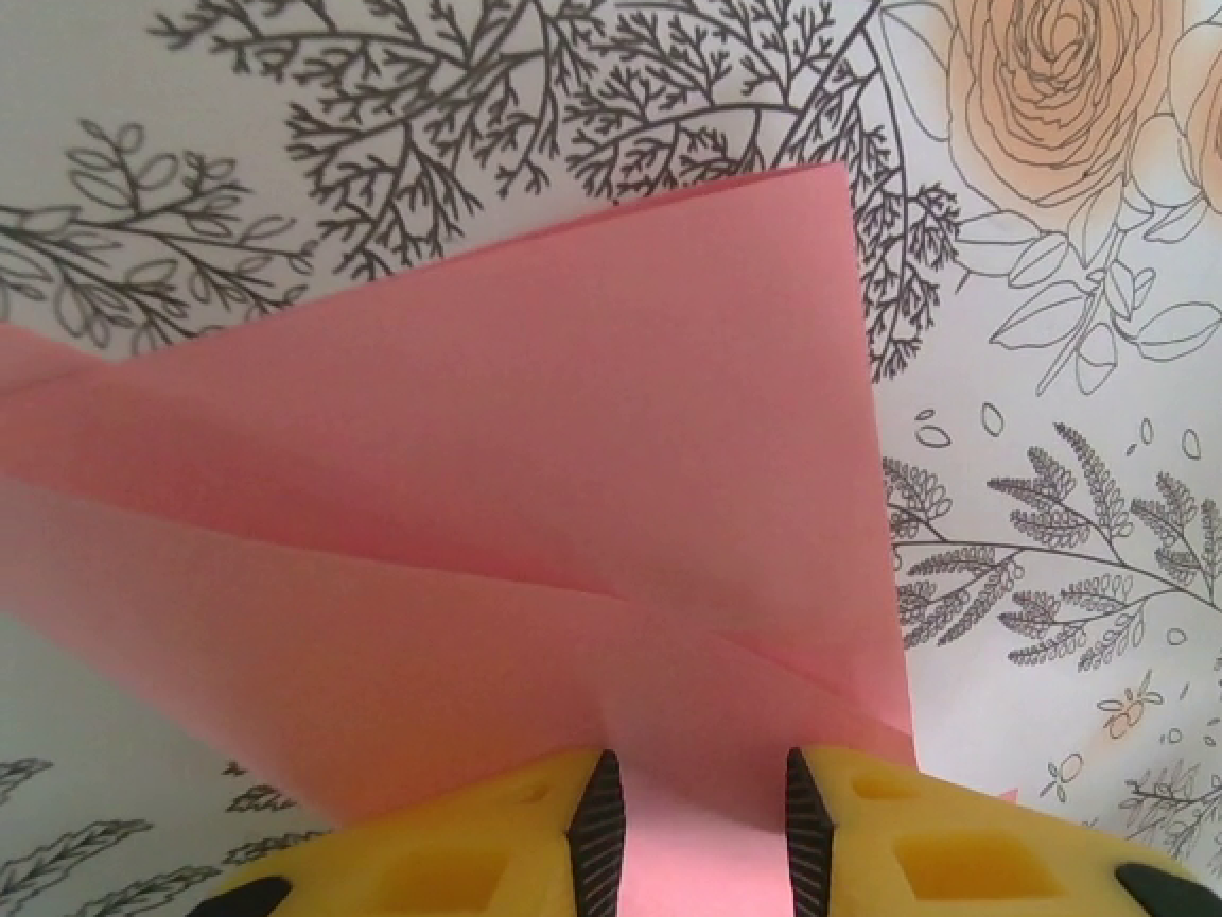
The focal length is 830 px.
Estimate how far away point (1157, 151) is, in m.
0.11
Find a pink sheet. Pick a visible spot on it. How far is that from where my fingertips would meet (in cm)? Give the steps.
Where the fingertips would meet: pixel (702, 781), depth: about 9.4 cm
Pink sheet: pixel (431, 529), depth: about 7.5 cm
Forward = object depth - fingertip depth = 7.5 - 9.4 = -1.9 cm
Right of the fingertips: about -2.5 cm
Down from the fingertips: about -3.0 cm
Total distance = sqrt(forward^2 + right^2 + down^2) = sqrt((-1.9)^2 + (-2.5)^2 + (-3.0)^2) = 4.3 cm
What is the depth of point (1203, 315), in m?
0.12
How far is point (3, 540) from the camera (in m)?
0.06
